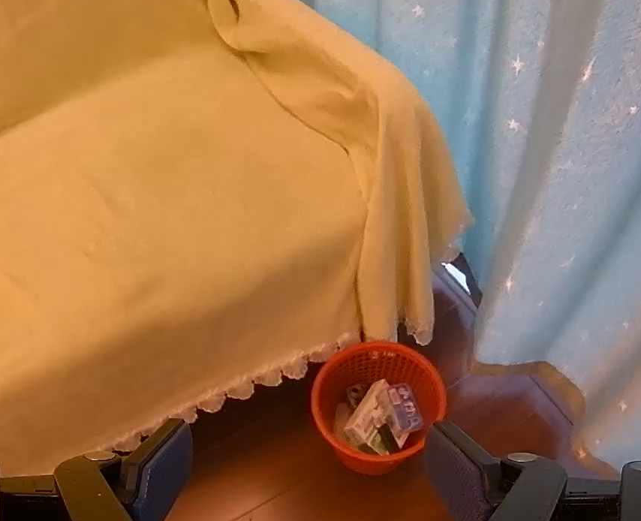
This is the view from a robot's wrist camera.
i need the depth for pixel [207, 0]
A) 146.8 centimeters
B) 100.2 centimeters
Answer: B)
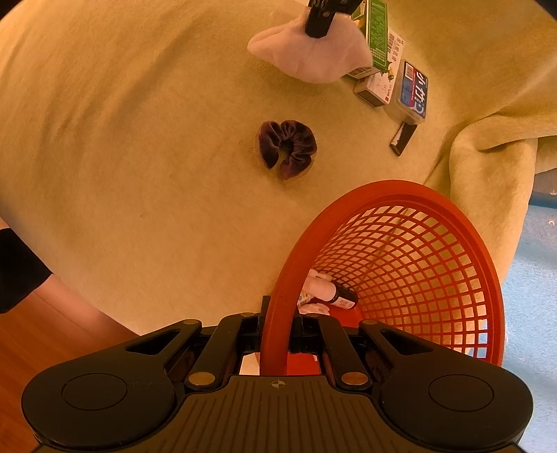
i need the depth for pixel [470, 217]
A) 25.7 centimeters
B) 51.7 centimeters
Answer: A)
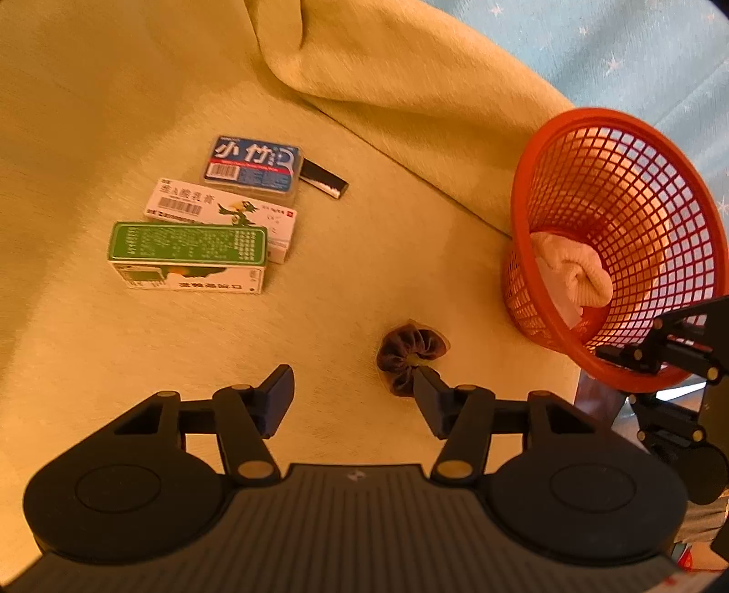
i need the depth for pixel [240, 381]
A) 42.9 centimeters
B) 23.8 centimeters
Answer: B)
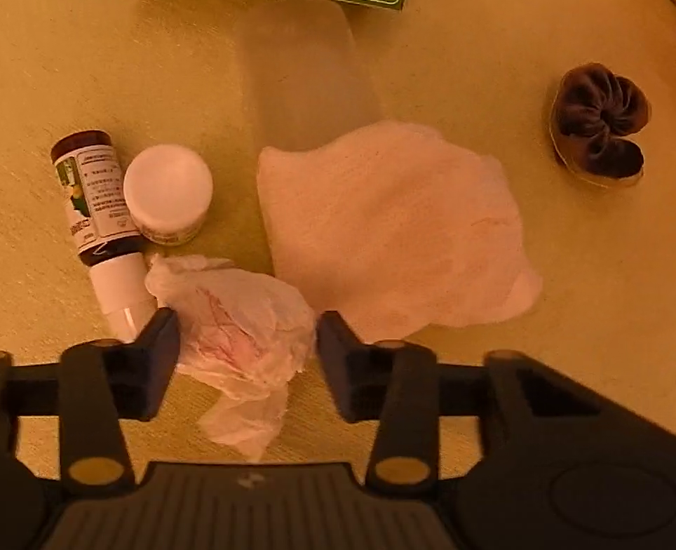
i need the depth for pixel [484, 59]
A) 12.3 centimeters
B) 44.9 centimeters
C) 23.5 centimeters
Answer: C)
